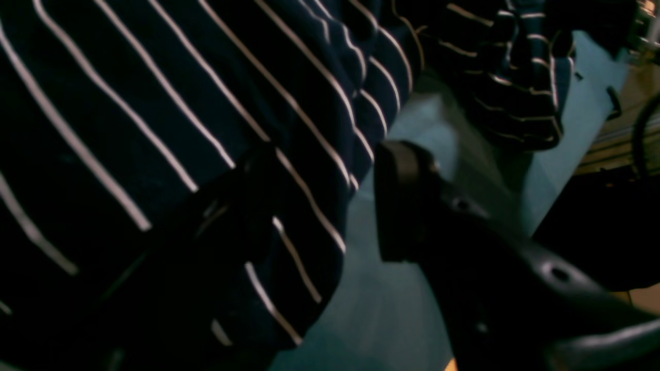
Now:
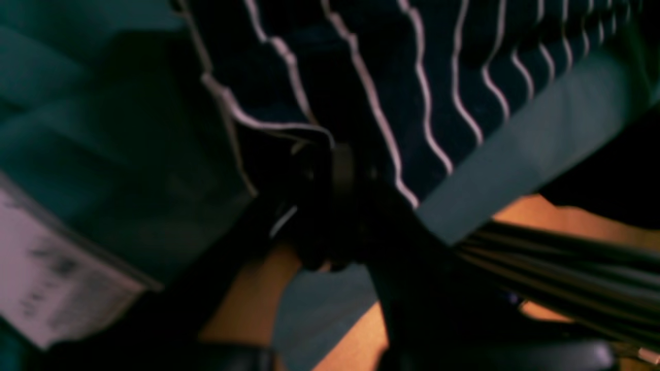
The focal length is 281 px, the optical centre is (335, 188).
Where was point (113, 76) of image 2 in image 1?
out of view
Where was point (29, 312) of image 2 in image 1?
out of view
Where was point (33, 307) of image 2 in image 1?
out of view
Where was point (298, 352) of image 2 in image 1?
out of view
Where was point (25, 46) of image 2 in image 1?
out of view
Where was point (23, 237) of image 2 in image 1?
out of view
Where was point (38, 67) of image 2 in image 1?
out of view
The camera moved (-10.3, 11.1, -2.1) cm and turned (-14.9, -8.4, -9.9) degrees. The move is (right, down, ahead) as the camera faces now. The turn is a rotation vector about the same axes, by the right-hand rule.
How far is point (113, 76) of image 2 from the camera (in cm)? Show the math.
Match in image 1: out of view, so can't triangulate
Depth by eye ~ 13.6 cm
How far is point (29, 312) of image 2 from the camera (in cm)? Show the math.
Match in image 1: out of view, so can't triangulate
Depth by eye ~ 11.7 cm
